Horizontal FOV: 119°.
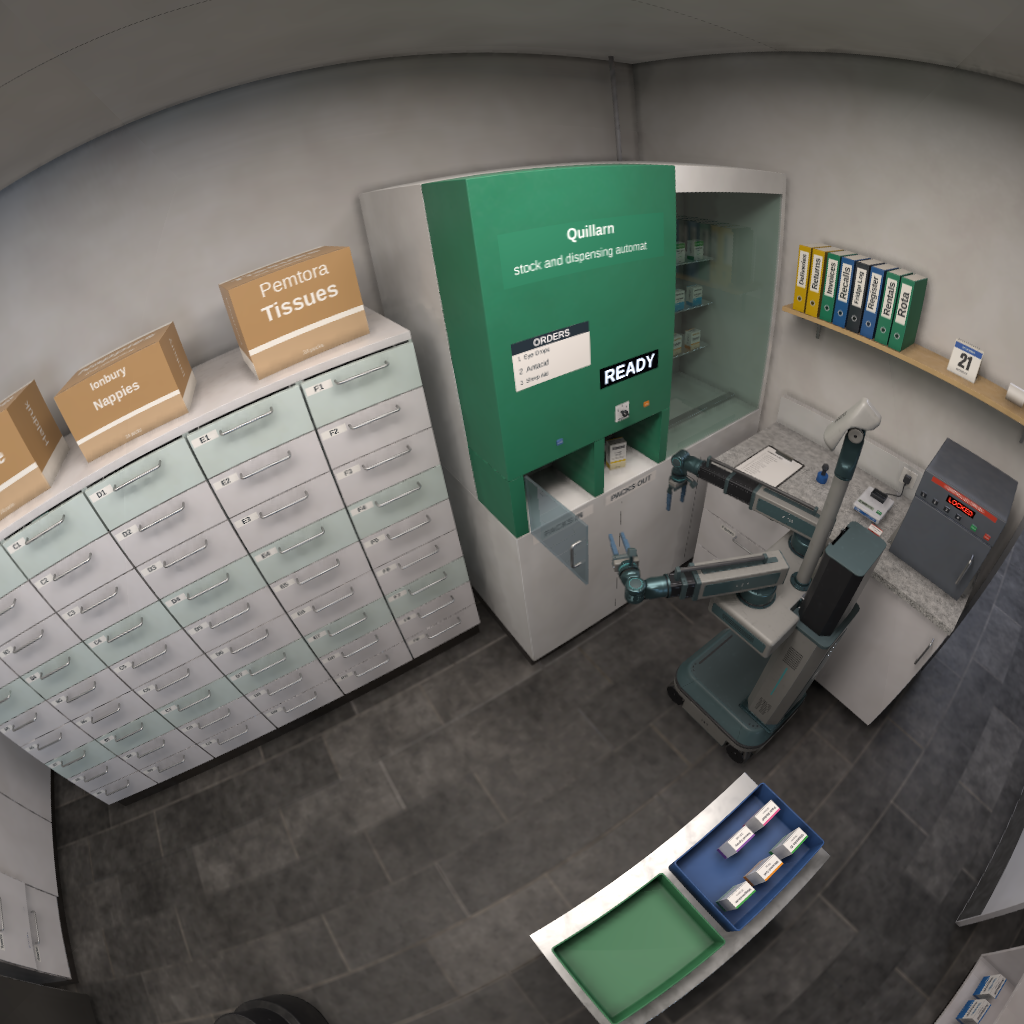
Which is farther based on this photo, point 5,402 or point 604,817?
point 604,817

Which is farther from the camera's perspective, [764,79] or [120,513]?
[764,79]

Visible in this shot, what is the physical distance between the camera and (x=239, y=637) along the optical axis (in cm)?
175.5

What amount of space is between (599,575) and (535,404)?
105.3 centimetres

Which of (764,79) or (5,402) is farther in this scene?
(764,79)

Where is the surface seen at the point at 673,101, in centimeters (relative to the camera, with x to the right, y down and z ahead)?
(85.4, -217.0, 187.5)

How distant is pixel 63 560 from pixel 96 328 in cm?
93.6

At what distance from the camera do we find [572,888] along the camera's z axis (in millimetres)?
1606

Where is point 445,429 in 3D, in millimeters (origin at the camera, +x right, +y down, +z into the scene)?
(-278, -345, 2030)

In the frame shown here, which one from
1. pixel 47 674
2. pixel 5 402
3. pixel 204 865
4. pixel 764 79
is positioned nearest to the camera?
pixel 5 402

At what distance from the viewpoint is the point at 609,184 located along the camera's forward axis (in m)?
1.253

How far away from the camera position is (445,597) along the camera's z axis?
230.0 cm

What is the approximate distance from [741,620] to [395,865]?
175.2cm

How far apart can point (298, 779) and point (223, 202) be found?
8.641ft

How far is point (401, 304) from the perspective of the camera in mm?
1842

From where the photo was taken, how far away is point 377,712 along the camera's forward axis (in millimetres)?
2351

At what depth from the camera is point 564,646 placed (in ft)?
8.403

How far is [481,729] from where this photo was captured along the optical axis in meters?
2.239

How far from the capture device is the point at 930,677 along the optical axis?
196.5 cm

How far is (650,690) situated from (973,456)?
186.0 centimetres

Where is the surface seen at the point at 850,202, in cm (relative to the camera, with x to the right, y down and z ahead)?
(144.7, -132.3, 146.4)

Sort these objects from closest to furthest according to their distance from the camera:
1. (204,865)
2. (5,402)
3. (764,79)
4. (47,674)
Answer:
(5,402), (47,674), (764,79), (204,865)

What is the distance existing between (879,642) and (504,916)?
1.925 metres
